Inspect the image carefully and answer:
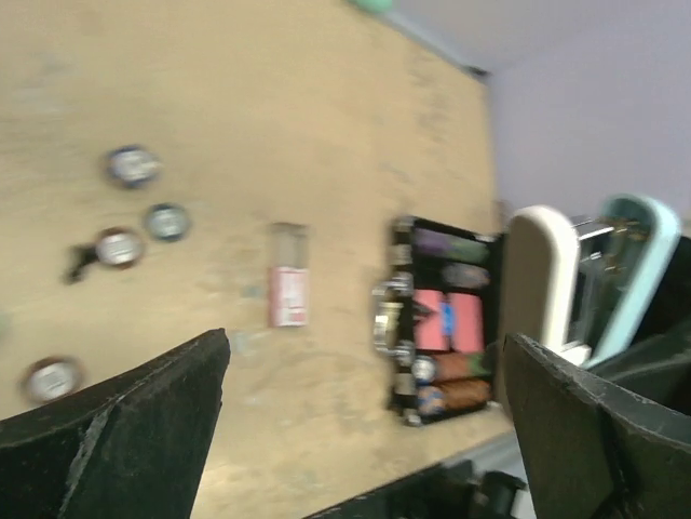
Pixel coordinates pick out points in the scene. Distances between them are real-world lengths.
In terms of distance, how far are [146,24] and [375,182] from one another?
0.339m

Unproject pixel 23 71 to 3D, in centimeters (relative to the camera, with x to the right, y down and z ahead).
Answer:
(-27.0, -15.8, 41.7)

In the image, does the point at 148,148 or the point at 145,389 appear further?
the point at 148,148

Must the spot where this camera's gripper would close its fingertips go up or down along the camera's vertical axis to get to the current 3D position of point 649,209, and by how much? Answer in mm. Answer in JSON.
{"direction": "up", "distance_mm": 45}

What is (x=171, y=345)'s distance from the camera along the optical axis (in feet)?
1.517

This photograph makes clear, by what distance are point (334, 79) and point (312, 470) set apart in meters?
0.517

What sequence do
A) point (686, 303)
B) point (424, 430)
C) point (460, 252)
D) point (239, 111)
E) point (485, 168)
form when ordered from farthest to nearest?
point (485, 168), point (460, 252), point (424, 430), point (239, 111), point (686, 303)

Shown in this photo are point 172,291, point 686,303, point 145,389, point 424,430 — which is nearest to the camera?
point 145,389

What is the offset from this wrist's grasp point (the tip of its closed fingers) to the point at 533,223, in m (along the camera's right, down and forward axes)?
(0.060, -0.038, 0.011)

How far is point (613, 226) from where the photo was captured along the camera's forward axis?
0.171 metres

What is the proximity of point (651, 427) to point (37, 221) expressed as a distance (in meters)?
0.456

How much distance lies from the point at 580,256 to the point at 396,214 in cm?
54.9

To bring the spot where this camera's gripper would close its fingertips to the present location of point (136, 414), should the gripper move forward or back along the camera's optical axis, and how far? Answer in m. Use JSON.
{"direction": "back", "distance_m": 0.052}

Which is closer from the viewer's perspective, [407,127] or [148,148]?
[148,148]

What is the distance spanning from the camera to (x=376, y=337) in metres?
0.643

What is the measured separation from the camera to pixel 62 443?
7.5 cm

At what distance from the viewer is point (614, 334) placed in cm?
17.9

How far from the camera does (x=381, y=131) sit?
0.715m

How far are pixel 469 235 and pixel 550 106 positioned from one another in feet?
1.119

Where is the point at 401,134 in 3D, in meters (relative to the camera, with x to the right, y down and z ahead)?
(0.091, -0.202, 0.748)

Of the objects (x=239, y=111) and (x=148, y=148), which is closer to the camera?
(x=148, y=148)

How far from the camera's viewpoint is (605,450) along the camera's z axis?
7.6 cm

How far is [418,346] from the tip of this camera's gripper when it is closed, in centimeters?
52.8

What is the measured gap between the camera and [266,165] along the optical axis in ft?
1.853

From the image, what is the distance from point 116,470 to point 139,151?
41.7 cm

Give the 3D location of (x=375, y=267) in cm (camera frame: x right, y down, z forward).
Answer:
(4.4, 1.2, 66.2)

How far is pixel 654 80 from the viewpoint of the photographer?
2.409 ft
